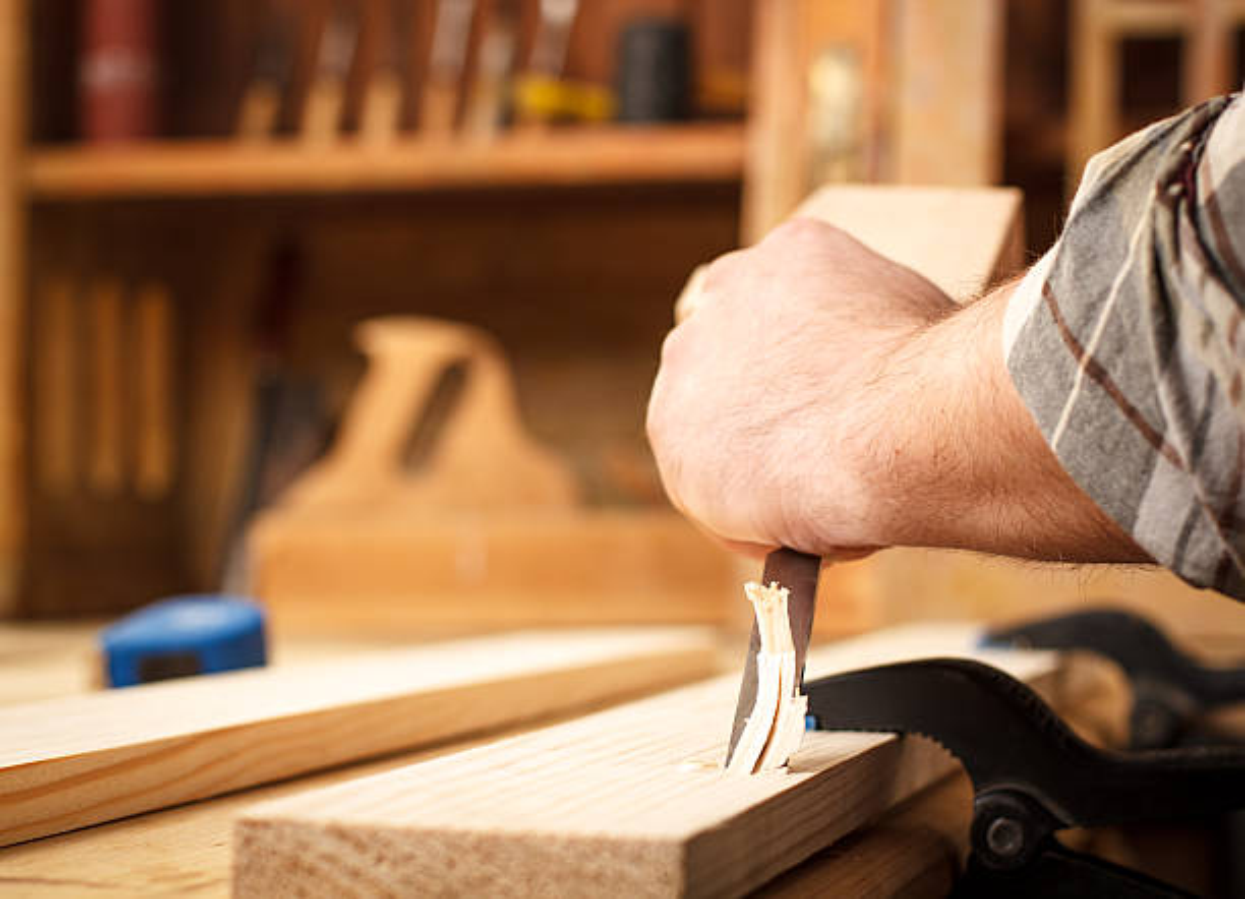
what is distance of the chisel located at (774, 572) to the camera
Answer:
The camera is separated from the chisel located at (774, 572) by 888 mm.
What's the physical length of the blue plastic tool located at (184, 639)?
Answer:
The real-world length of the blue plastic tool located at (184, 639) comes to approximately 81 mm.
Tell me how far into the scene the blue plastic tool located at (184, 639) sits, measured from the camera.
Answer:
The z-distance from the camera to the blue plastic tool located at (184, 639) is 1124 mm.
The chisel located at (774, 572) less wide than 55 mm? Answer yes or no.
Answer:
Yes
